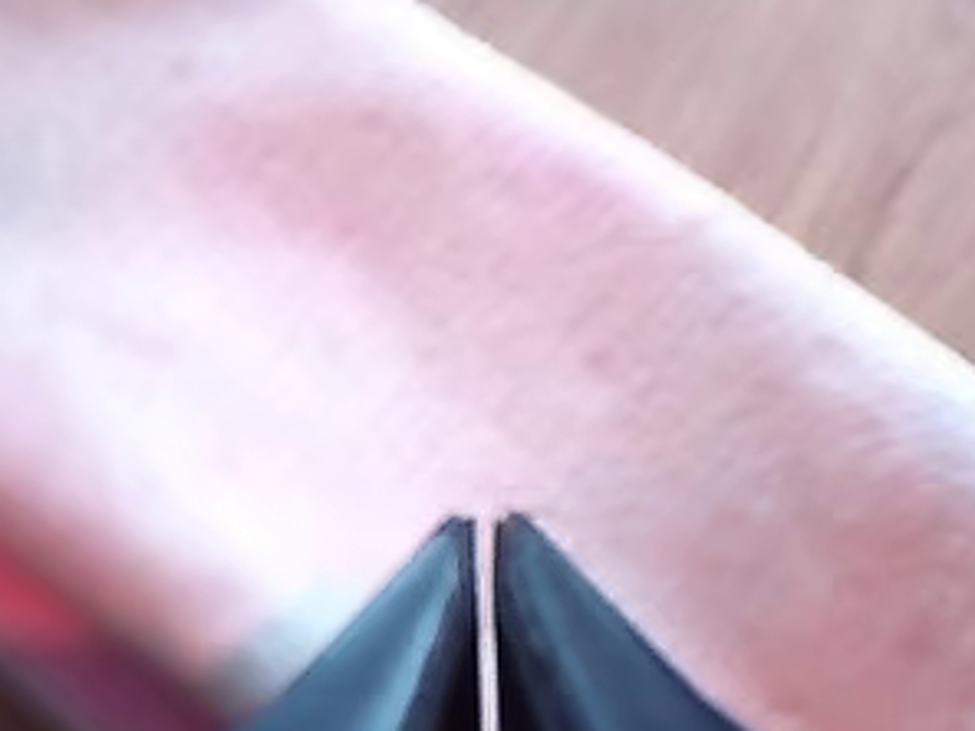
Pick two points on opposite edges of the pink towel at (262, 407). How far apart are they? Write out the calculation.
Physical span ≈ 12.4 cm
Edge pixels: (67, 716), (488, 52)
Span in pixels = √((488 − 67)² + (716 − 52)²) = 786 px
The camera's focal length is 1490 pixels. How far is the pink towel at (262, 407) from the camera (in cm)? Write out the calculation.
Depth = focal length × physical span ÷ span in pixels = 1490 × 12.4 ÷ 786 = 23.5 cm
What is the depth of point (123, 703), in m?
0.19
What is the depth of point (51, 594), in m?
0.20
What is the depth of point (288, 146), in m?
0.23
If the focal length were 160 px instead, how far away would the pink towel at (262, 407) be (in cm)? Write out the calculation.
Depth = focal length × physical span ÷ span in pixels = 160 × 12.4 ÷ 786 = 2.5 cm
